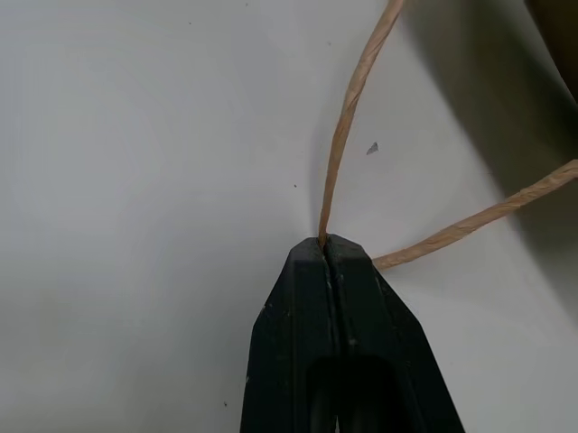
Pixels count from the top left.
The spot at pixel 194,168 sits 0.10 m from the camera.
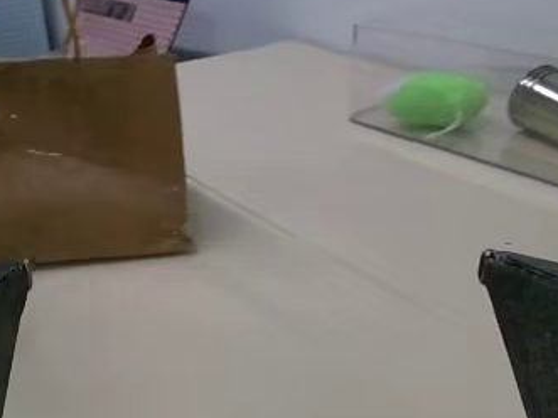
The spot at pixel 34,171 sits 0.39 m from the camera.
